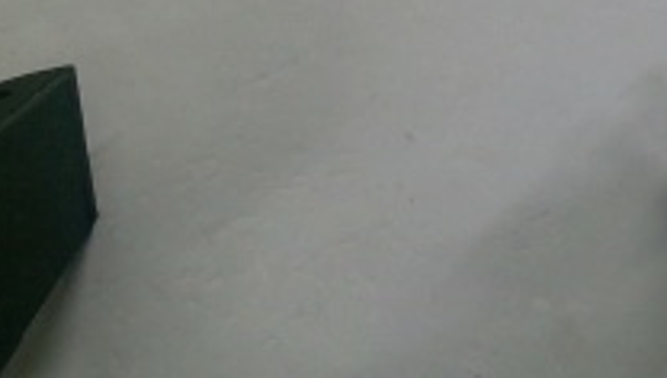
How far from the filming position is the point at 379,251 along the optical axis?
0.099 metres

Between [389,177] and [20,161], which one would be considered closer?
[20,161]

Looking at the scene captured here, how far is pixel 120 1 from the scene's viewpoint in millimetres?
112

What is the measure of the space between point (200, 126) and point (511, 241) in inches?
1.91

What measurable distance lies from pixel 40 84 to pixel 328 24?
0.150ft

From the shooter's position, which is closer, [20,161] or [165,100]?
[20,161]

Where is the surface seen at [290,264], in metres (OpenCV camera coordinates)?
(-0.006, 0.010, 0.098)

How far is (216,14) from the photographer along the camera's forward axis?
0.111m

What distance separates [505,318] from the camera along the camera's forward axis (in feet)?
0.313

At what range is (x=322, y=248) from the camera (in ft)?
0.324

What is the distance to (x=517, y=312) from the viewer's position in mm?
95

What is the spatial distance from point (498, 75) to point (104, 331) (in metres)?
0.068

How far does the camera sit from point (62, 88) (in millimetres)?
85

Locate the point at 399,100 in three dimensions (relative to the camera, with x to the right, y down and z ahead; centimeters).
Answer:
(1.0, -1.4, 10.6)

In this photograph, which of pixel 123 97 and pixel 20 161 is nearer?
pixel 20 161

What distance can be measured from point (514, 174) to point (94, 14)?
7.1 centimetres

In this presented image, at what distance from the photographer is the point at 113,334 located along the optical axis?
0.096 metres

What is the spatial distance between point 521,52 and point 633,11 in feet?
0.069

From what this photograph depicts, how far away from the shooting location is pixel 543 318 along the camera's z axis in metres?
0.095

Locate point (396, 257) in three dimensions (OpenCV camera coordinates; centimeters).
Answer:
(0.9, 0.9, 9.8)

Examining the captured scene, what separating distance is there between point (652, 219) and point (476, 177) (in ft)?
0.085
